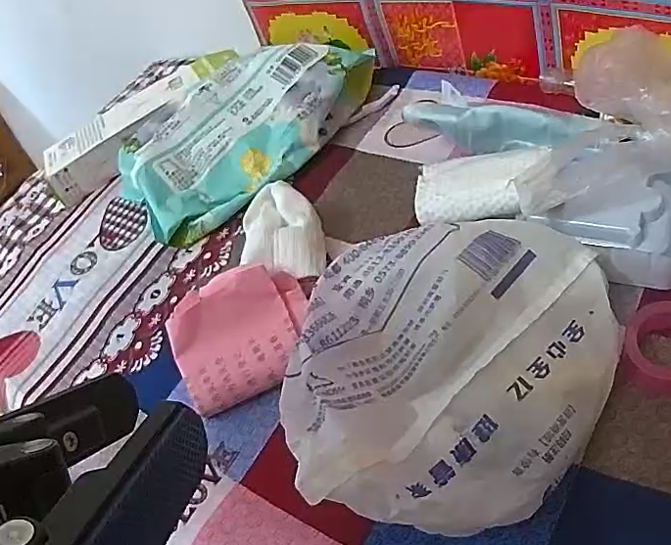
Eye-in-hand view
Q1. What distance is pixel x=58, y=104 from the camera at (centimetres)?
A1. Pixel x=58, y=104 sits about 99.1 centimetres away.

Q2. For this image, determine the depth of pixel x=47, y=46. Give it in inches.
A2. It's 33.5 inches away.

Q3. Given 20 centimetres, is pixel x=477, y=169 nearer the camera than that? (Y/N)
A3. N

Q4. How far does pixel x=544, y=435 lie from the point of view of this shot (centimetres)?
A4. The camera is 21.9 centimetres from pixel x=544, y=435.

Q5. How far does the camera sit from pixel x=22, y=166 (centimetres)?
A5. Approximately 135.9 centimetres.

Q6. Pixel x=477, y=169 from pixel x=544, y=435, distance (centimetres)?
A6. That's roughly 15.3 centimetres.

